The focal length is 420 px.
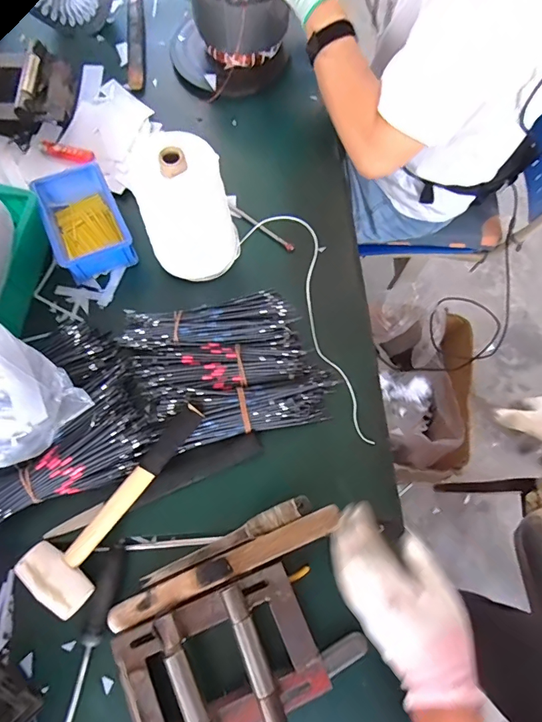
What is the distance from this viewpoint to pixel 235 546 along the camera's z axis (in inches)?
19.08

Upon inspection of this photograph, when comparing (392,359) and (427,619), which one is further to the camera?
(392,359)

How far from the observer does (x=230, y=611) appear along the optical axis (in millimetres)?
436

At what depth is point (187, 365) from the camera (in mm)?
537

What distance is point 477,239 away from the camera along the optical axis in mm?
970

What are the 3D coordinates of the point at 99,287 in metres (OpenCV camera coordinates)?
(-0.242, -0.104, 0.605)

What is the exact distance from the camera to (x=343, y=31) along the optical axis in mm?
597

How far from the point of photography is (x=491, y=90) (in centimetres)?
61.8

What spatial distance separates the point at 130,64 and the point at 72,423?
0.610 m

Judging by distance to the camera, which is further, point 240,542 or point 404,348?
point 404,348

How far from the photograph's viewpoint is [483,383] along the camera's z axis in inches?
55.50

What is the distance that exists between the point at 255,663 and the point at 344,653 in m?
0.103

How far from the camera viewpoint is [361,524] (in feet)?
1.339

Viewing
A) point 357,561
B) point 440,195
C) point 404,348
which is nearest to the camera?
point 357,561

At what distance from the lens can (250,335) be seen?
549 millimetres

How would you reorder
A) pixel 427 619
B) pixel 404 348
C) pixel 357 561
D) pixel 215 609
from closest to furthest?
1. pixel 427 619
2. pixel 357 561
3. pixel 215 609
4. pixel 404 348

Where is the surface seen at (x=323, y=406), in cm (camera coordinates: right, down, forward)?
(6.8, 6.0, 54.5)

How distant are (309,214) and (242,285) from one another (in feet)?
0.473

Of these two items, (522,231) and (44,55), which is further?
(522,231)

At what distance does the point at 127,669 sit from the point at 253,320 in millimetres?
412

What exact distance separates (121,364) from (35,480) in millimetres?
166

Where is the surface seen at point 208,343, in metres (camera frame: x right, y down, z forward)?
(-0.080, -0.023, 0.545)

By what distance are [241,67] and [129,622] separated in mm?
825
